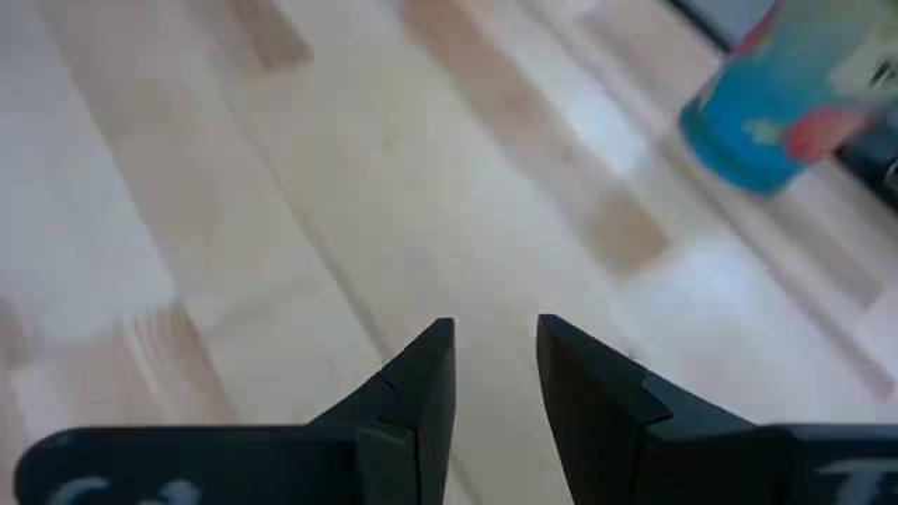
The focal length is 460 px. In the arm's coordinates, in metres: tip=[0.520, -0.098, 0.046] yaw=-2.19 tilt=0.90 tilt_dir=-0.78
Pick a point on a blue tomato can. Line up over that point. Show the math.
Blue tomato can: at (803, 84)
Where the gripper would land: (458, 385)
Gap right in the image ≈ 0.131 m
Gap up in the image ≈ 0.111 m
Image right, in the arm's axes = (cos(yaw), sin(yaw)) = (cos(-2.19), sin(-2.19)) = (-0.580, -0.814)
Image up, in the arm's axes = (-sin(yaw), cos(yaw)) = (0.814, -0.580)
Move = gap right × image right + gap up × image up = 0.131 × (-0.580, -0.814) + 0.111 × (0.814, -0.580) = (0.014, -0.171) m
Goal = tip + move = (0.520, -0.098) + (0.014, -0.171) = (0.534, -0.269) m
Distance to move = √(0.014² + (-0.171)²) = 0.172 m
Lined up before the move (within 0.02 m)? 0.172 ≥ 0.02, so no
